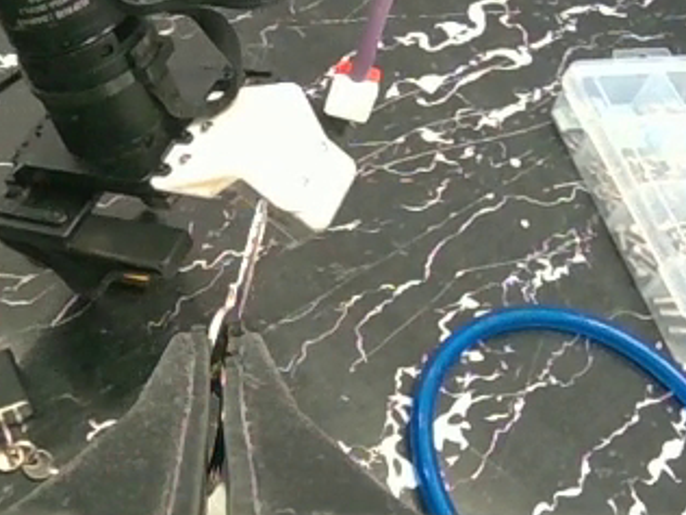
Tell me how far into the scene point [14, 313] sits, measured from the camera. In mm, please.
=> about 475 mm
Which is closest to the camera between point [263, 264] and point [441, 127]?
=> point [263, 264]
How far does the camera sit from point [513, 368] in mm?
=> about 521 mm
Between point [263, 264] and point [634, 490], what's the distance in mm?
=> about 223 mm
